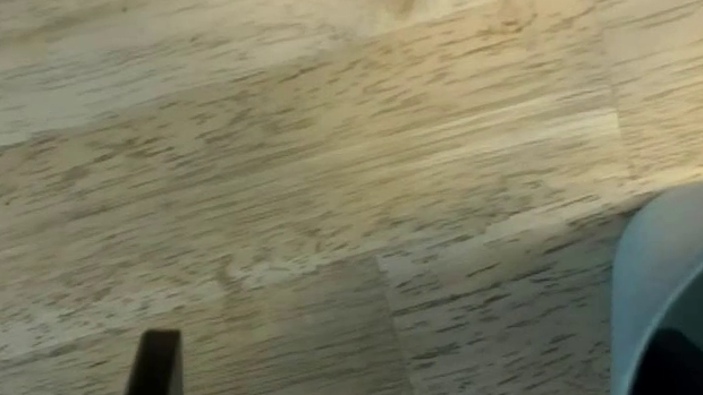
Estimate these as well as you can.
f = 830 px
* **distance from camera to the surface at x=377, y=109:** 0.26 m
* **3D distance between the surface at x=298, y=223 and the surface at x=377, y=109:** 0.04 m
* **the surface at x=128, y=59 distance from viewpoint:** 0.25 m
